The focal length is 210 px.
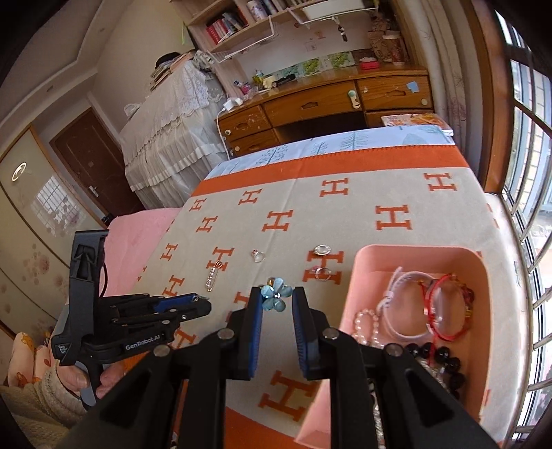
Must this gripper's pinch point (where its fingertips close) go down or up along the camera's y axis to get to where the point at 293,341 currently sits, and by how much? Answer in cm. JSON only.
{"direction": "down", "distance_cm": 7.0}

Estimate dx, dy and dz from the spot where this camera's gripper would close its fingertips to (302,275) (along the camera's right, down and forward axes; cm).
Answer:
(3.0, 0.8, 12.0)

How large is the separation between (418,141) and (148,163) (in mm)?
1929

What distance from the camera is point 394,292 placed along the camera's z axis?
0.179m

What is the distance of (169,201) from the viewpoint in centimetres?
177.5

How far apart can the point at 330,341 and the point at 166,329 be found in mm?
140

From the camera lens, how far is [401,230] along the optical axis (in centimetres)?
22.5

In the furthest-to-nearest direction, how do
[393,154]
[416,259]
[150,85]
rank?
1. [150,85]
2. [393,154]
3. [416,259]

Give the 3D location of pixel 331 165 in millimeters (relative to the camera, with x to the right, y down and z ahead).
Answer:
(104, -138, 374)

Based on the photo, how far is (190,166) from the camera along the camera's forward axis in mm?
1379

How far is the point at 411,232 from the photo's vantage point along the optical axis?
8.55 inches

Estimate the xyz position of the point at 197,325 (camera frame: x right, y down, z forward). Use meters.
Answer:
(-0.111, 0.122, 0.264)

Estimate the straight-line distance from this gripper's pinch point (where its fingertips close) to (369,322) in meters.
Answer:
0.107

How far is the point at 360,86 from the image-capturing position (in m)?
0.684

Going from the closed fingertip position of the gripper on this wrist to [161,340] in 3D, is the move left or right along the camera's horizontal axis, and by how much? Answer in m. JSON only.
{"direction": "left", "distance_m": 0.097}

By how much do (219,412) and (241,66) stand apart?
1789mm

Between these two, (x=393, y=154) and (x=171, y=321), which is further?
(x=393, y=154)

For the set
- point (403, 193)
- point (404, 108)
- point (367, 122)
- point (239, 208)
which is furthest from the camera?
point (367, 122)

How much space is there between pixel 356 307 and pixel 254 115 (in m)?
1.120

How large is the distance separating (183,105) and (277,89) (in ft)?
2.132

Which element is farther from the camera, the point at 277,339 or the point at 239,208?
the point at 239,208

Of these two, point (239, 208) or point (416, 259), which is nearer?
point (416, 259)

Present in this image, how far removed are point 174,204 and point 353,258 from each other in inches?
74.82

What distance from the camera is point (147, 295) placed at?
0.706 ft

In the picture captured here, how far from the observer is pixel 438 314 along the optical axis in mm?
127

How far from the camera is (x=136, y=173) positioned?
1772mm

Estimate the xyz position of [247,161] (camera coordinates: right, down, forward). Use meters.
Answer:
(-0.082, -0.218, 0.567)
